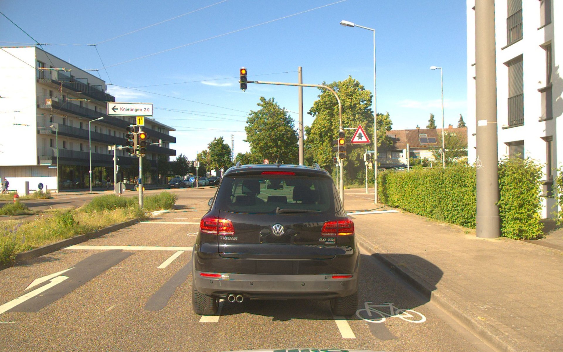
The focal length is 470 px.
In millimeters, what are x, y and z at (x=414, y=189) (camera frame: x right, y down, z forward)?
(4748, 565, 17532)

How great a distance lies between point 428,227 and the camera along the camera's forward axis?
514 inches

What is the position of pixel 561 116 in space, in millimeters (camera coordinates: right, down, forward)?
(8349, -1646, 14364)

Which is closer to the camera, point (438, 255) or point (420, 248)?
point (438, 255)

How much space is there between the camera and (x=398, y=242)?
10.6 metres

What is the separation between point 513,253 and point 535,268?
1344 mm

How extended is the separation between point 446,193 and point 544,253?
19.0 feet

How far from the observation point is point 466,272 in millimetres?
7058

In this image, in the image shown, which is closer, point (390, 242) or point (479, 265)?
point (479, 265)

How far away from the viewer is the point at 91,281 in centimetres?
684

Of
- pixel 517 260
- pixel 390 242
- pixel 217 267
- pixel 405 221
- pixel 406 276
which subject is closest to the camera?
pixel 217 267

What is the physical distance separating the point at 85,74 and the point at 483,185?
6847 centimetres

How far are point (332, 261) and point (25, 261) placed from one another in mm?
6367

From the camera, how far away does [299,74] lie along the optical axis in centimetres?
5186

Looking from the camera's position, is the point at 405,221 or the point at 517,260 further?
the point at 405,221

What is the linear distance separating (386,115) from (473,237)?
136 feet

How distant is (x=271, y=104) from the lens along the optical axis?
68.8 metres

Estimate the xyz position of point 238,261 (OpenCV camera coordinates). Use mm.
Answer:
(-464, 822, 4619)

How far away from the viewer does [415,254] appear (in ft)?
28.9

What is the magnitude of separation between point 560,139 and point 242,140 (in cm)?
5754

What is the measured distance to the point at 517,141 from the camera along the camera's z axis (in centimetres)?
1723

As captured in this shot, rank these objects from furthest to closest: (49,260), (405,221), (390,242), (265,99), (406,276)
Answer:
(265,99)
(405,221)
(390,242)
(49,260)
(406,276)

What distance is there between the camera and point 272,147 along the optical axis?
228 feet
